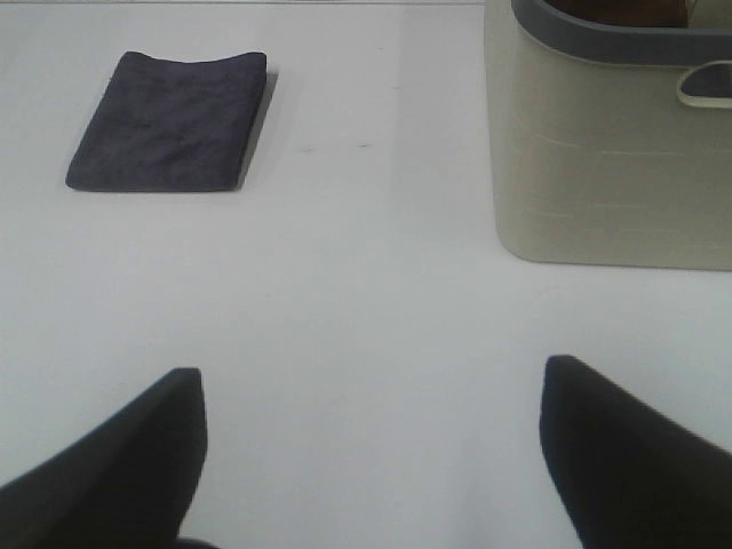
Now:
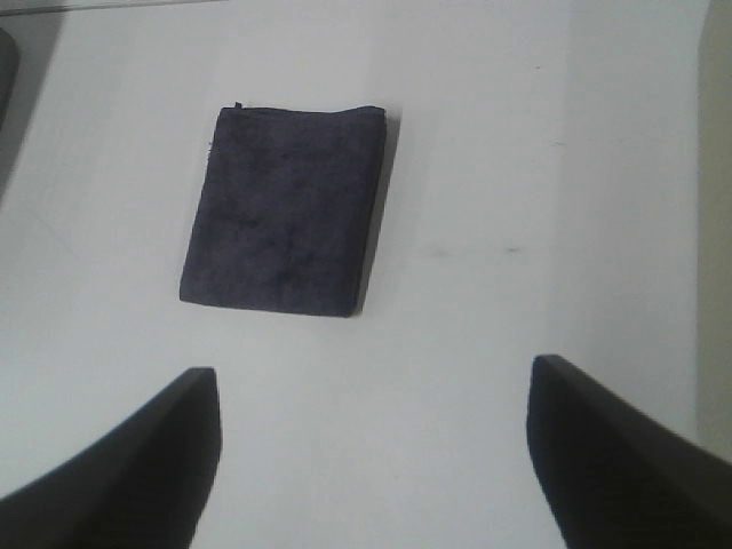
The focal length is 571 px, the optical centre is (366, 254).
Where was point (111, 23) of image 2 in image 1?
[24, 11]
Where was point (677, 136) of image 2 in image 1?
[472, 83]
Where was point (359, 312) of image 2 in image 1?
[239, 188]
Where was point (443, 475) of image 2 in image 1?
[309, 289]
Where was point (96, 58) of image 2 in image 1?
[5, 32]
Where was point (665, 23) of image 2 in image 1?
[460, 28]
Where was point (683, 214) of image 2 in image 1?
[479, 122]
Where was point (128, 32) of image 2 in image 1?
[40, 17]
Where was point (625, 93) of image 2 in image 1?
[437, 61]
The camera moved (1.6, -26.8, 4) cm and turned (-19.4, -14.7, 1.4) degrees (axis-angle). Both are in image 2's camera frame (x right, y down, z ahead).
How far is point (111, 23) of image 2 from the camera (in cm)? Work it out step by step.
Match in image 1: (24, 11)
Lens distortion: small
Without the rotation = (24, 11) rotated by (19.4, 14.7, -1.4) degrees = (142, -206)
Parallax in y = -206 - 23 = -229 px
Pixels from centre = -206 - 254 = -460 px
Depth = (focal length × move down - pixels from centre × move ahead) / parallax = (571 × (-26.8) - (-460) × 4) / (-229) = (-15302.8 - (-1840)) / (-229) = -13462.8 / (-229) = 58.8 cm
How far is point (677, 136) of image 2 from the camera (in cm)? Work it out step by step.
Match in image 1: (472, 83)
Lens distortion: small
Without the rotation = (472, 83) rotated by (19.4, 14.7, -1.4) degrees = (667, -201)
Parallax in y = -201 - 136 = -337 px
Pixels from centre = -201 - 254 = -455 px
Depth = (focal length × move down - pixels from centre × move ahead) / parallax = (571 × (-26.8) - (-455) × 4) / (-337) = (-15302.8 - (-1820)) / (-337) = -13482.8 / (-337) = 40.0 cm
